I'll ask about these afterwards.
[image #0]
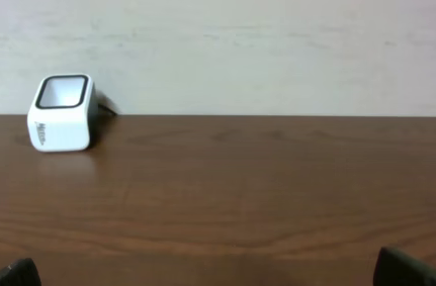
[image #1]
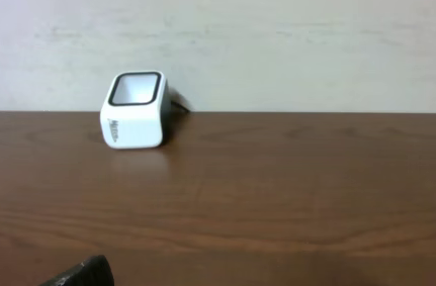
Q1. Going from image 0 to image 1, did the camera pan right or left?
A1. Left

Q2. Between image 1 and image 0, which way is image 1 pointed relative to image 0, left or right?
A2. Left

